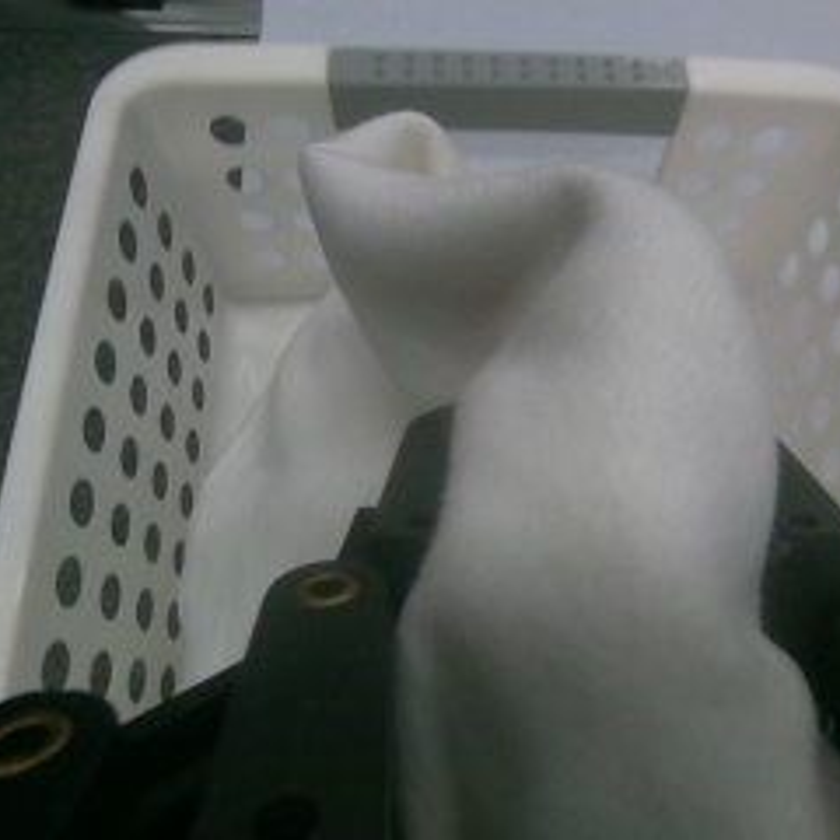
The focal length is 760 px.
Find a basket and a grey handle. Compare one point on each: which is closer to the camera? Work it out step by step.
Basket: at (99, 439), depth ~ 14.1 cm
Grey handle: at (498, 78), depth ~ 16.6 cm
Compare the depths: 14.1 < 16.6
Answer: basket
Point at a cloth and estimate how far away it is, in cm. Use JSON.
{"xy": [589, 404], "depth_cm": 7.6}
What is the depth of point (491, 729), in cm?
6.9
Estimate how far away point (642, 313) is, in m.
0.078
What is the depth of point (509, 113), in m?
0.171
